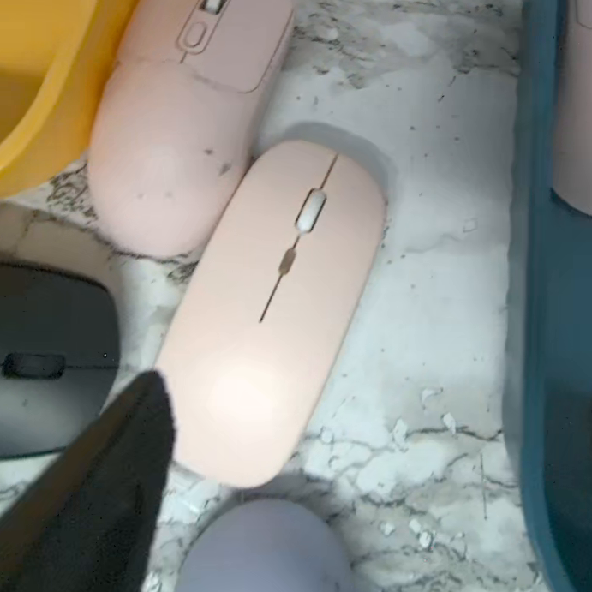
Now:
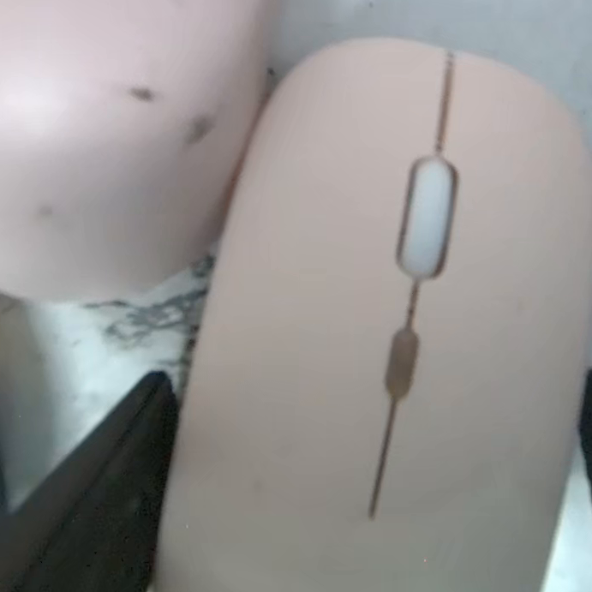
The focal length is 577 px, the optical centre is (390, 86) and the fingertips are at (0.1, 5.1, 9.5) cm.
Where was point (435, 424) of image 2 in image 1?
[297, 289]
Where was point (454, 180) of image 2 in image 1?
[324, 198]
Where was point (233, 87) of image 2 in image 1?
[239, 156]
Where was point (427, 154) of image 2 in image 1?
[316, 188]
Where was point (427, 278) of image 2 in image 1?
[305, 232]
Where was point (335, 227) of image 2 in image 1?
[269, 212]
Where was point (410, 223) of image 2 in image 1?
[302, 212]
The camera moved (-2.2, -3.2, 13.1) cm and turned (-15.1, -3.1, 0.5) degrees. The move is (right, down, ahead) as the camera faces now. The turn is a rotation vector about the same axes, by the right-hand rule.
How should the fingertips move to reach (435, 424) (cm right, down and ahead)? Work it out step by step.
In image 1: (297, 289)
Lens distortion: small
Without the rotation = (297, 289) rotated by (15.1, 3.1, -0.5) degrees = (334, 129)
Shift in y = 129 - 424 = -295 px
Pixels from centre = 129 - 86 = 43 px
Depth = (focal length * move down - pixels from centre * move ahead) / shift = (577 * (-3.2) - 43 * 13.1) / (-295) = (-1846.4 - 563.3) / (-295) = -2409.7 / (-295) = 8.2 cm
Right of the camera ≈ 0.6 cm
Down from the camera ≈ 4.5 cm
Offset = (right, down, depth) - fingertips = (0.6, 4.5, 8.2) - (0.1, 5.1, 9.5) = (0.5, -0.6, -1.3) cm
Between the fingers? maybe
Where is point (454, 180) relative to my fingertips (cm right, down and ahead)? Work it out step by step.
In image 1: (324, 198)
Lens distortion: small, but non-square pixels can throw off triangulation
Depth ≈ 8.0 cm
Right of the camera = (x - centre x) * depth / focal length = (454 - 390) * 8.0 / 577 = 0.9 cm
Down from the camera = (y - centre y) * depth / focal length = (180 - 86) * 8.0 / 577 = 1.3 cm
Offset = (right, down, depth) - fingertips = (0.9, 1.3, 8.0) - (0.1, 5.1, 9.5) = (0.8, -3.8, -1.5) cm
Between the fingers? no
